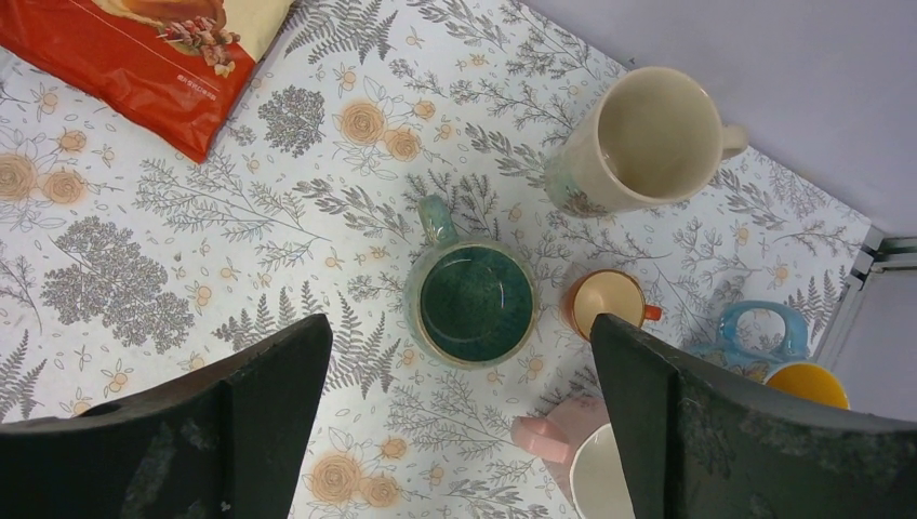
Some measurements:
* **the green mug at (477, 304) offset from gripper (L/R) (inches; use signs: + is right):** 0.5
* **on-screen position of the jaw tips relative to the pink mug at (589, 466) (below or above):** above
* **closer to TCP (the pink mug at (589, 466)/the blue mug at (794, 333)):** pink mug
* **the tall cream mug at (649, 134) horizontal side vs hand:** right
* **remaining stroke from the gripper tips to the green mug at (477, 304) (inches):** 6.2
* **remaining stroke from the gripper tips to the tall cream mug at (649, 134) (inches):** 9.3
